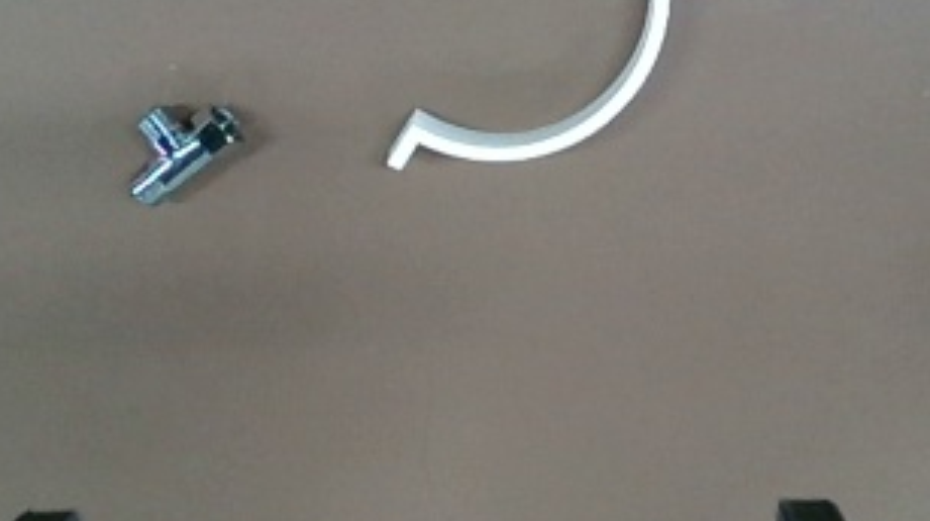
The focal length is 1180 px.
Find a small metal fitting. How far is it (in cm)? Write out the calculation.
Location: (186, 143)
Edge pixels: (149, 113), (197, 172)
Span in pixels = √((197 − 149)² + (172 − 113)²) = 76 px
True span ≈ 3.7 cm
Distance = focal length × true span / span in pixels = 1180 × 3.7 / 76 = 57.4 cm
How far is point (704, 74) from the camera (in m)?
0.57
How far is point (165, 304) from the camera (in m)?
0.59
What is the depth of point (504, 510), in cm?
61.4
